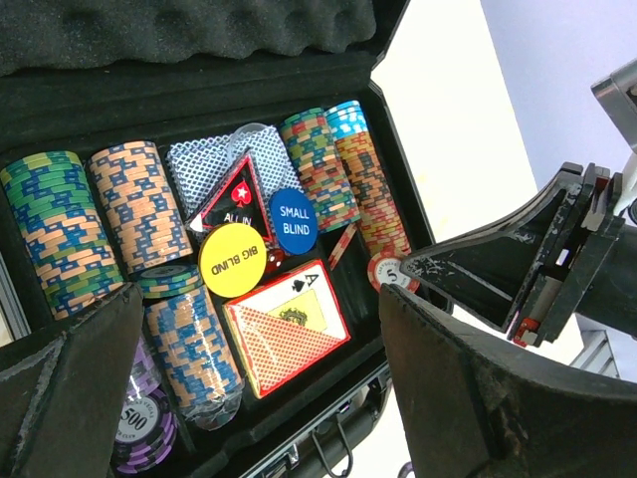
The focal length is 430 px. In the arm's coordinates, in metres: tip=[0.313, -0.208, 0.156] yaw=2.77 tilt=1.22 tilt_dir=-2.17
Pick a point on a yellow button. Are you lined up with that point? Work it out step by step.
Yellow button: at (233, 253)
Spot straight below the gripper: (157, 319)
Error right in the picture ≈ 0.047 m
Error up in the picture ≈ 0.045 m
Picture right, in the arm's axes = (cos(yaw), sin(yaw)) = (cos(2.77), sin(2.77)) = (-0.932, 0.363)
Picture up, in the arm's axes = (-sin(yaw), cos(yaw)) = (-0.363, -0.932)
Move = error right · picture right + error up · picture up = 0.047 · (-0.932, 0.363) + 0.045 · (-0.363, -0.932) = (-0.060, -0.025) m
New position = tip + move = (0.313, -0.208) + (-0.060, -0.025) = (0.253, -0.233) m
Distance to move = √((-0.060)² + (-0.025)²) = 0.065 m
Lined up (within 0.02 m)? 0.065 ≥ 0.02, so no
